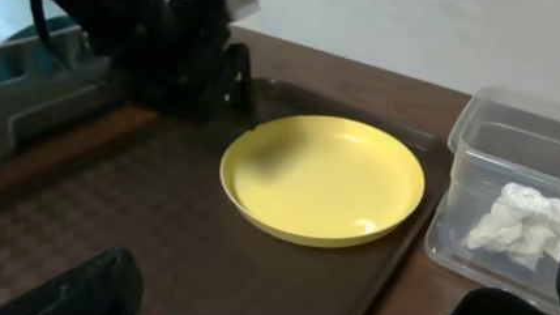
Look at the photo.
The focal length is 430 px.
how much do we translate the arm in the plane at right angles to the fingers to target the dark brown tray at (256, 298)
left by 2.3 inches, down by 6.0 inches
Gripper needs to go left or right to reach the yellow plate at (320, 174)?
left
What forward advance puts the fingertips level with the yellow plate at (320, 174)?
11.0 inches
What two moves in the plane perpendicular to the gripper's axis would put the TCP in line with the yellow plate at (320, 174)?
left by 0.8 inches, down by 5.5 inches
